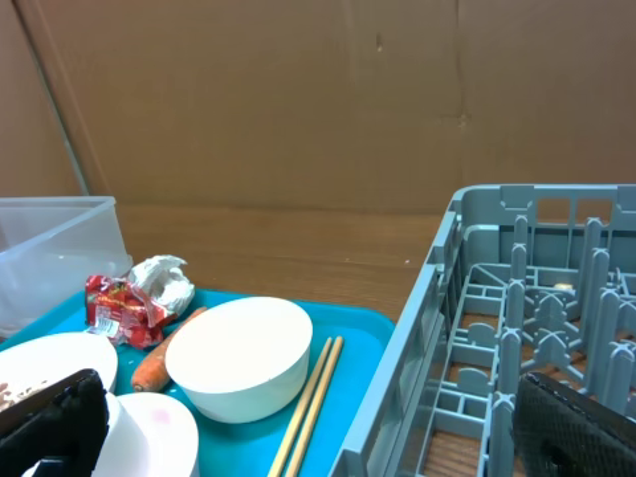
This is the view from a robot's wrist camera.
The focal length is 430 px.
- Which of the image's two halves, right or left, should you print if you want the red shiny snack wrapper at (125, 317) out of the print?
- right
- If I push the red shiny snack wrapper at (125, 317) from its right side, will it move toward the centre or away from the centre of the photo?
- away from the centre
